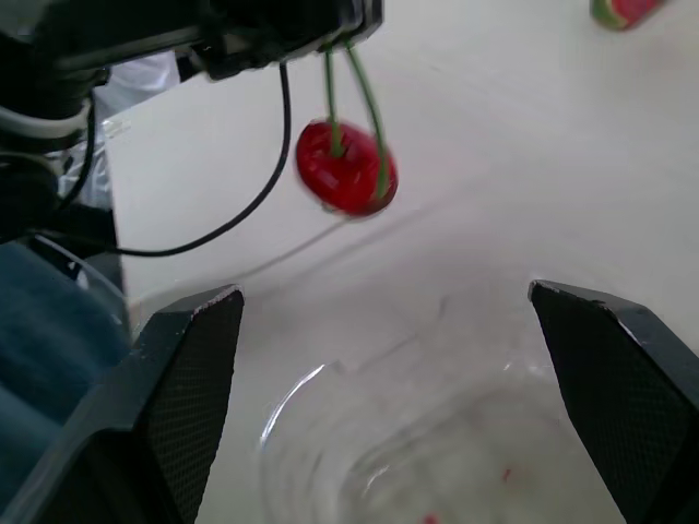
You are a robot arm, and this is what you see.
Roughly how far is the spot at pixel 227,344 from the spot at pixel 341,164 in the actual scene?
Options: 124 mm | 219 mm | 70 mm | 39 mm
70 mm
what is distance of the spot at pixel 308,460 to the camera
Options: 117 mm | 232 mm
232 mm
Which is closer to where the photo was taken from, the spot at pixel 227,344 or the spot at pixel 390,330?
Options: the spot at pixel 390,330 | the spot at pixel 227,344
the spot at pixel 227,344
